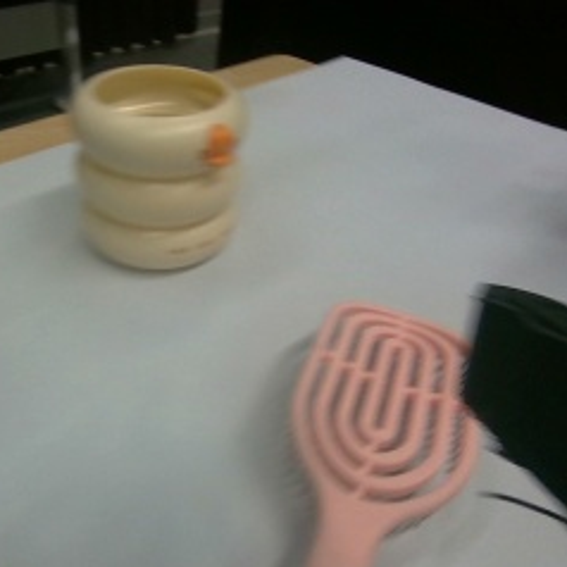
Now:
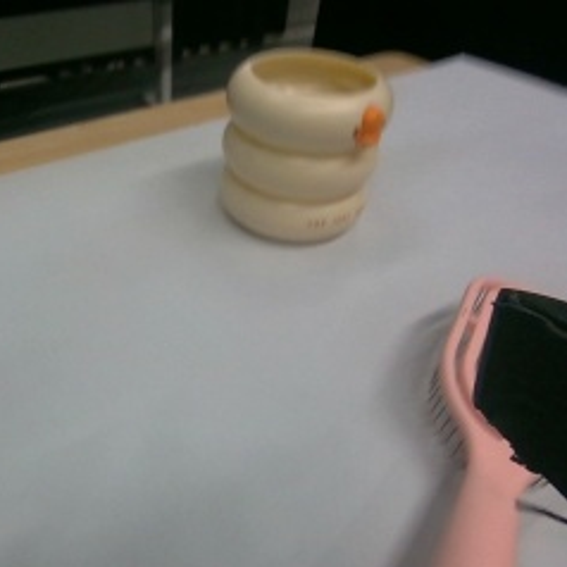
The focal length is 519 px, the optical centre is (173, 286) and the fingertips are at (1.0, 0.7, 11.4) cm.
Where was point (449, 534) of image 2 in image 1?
out of view
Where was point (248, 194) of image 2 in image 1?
[106, 224]
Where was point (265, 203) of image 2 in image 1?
[124, 233]
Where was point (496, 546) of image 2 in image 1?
out of view
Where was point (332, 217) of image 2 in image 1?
[194, 243]
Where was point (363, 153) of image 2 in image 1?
[219, 173]
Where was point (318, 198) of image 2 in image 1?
[177, 224]
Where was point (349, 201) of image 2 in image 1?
[213, 223]
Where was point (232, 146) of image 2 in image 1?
[84, 174]
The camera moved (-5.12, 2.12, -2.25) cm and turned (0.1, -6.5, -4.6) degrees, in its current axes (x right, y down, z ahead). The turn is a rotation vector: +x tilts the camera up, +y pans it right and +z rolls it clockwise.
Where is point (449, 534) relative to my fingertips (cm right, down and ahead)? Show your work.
Same point in image 1: out of view, so can't triangulate
Depth ≈ 19.5 cm
Right of the camera ≈ 10.5 cm
Down from the camera ≈ 9.4 cm
Offset = (right, down, depth) - fingertips = (10.5, 9.4, 19.5) - (1.0, 0.7, 11.4) = (9.5, 8.7, 8.1) cm
Between the fingers? no
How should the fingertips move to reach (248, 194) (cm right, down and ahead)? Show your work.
Same point in image 1: (106, 224)
Lens distortion: small
With the camera's turn undone = (106, 224) rotated by (-0.1, 6.5, 4.6) degrees = (170, 223)
Shift in x = 170 - 248 = -78 px
Pixels from centre = 170 - 173 = -3 px
Depth = (focal length · move right - pixels from centre · move ahead) / shift = (519 · (-5.12) - (-3) · (-2.25)) / (-78) = (-2657.28 - 6.75) / (-78) = -2664.03 / (-78) = 34.2 cm
Right of the camera = (x - centre x) · depth / focal length = (248 - 173) · 34.2 / 519 = 4.9 cm
Down from the camera = (y - centre y) · depth / focal length = (194 - 286) · 34.2 / 519 = -6.1 cm
Offset = (right, down, depth) - fingertips = (4.9, -6.1, 34.2) - (1.0, 0.7, 11.4) = (3.9, -6.8, 22.8) cm
Between the fingers? no
